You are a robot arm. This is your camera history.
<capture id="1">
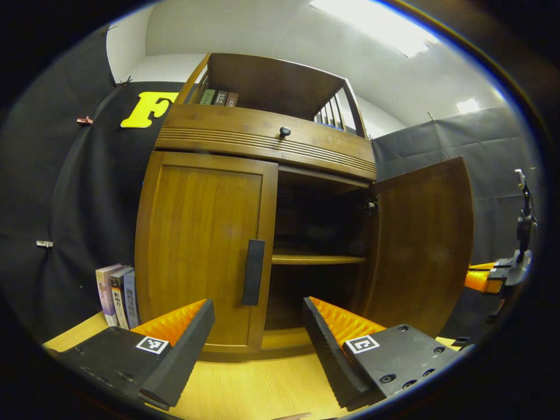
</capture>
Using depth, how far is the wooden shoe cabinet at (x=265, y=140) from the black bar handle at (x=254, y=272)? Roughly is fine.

roughly 319 millimetres

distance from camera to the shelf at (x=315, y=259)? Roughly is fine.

roughly 396 millimetres

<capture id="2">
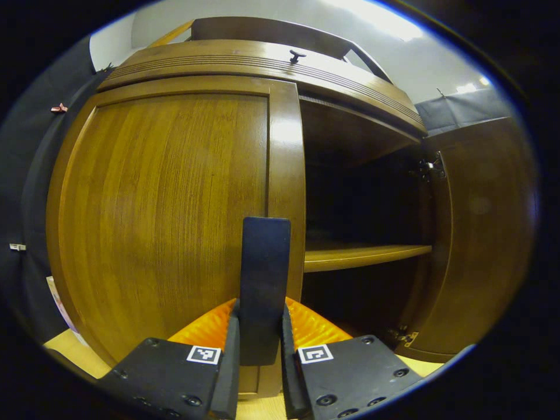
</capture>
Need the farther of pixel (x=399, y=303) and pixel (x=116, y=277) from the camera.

pixel (x=399, y=303)

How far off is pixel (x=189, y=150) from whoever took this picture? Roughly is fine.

roughly 139 millimetres

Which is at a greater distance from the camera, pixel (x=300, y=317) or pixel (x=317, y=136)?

pixel (x=317, y=136)

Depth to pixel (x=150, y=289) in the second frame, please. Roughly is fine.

roughly 119 millimetres

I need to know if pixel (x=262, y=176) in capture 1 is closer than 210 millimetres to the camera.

no

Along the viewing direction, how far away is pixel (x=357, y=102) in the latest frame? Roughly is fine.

roughly 208 millimetres

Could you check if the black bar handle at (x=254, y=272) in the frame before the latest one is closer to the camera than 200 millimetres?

no

